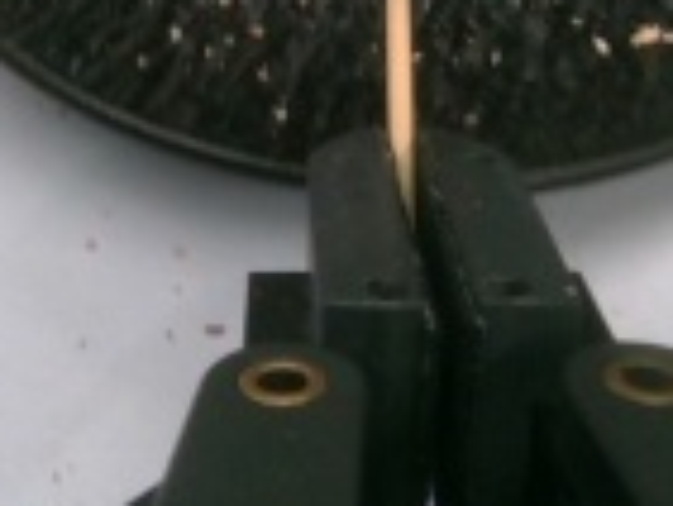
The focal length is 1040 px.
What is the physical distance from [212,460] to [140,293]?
10.8cm

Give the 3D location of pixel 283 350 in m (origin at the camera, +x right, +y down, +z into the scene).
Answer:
(-0.004, 0.007, 0.075)

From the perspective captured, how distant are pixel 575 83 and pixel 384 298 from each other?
0.335ft

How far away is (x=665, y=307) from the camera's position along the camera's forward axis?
6.87 inches

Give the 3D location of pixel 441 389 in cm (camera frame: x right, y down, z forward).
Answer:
(0.8, 1.1, 8.3)

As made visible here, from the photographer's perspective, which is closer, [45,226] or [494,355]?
[494,355]

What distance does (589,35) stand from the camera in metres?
0.176

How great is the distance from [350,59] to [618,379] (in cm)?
11.0

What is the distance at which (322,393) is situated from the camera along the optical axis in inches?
2.78

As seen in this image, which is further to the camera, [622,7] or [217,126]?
[622,7]

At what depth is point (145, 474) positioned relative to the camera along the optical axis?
0.158 m

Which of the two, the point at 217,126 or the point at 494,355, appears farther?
the point at 217,126

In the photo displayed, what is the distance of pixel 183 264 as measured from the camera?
171 mm

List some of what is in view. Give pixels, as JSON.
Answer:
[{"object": "thin wooden skewer", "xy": [393, 54]}]

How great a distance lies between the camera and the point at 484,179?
0.094 m

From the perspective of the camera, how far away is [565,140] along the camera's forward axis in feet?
0.527

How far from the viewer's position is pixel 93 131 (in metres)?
0.180
